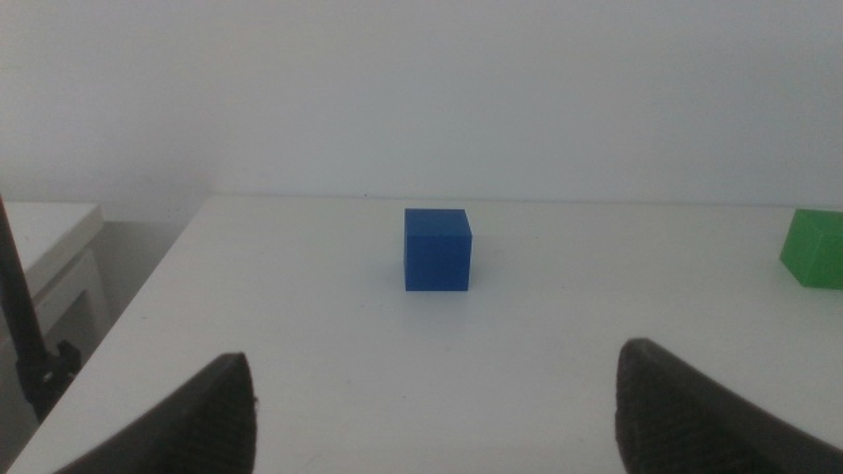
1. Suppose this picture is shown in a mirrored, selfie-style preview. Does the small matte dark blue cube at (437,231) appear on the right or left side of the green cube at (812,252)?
right
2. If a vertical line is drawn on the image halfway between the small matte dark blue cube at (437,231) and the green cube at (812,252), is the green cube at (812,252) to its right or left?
right
